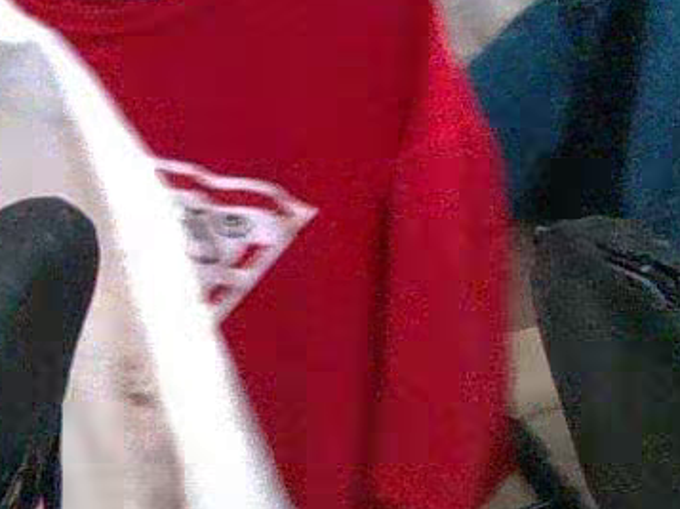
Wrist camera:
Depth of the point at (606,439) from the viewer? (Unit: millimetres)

Estimated at 89 millimetres.

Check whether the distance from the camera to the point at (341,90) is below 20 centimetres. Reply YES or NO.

NO

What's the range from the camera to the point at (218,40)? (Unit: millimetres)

The depth is 325 millimetres.

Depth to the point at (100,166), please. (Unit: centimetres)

Approximately 30.1 centimetres.

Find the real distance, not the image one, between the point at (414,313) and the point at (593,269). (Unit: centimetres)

About 28.2 centimetres.

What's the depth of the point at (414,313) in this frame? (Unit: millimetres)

The depth is 370 millimetres.

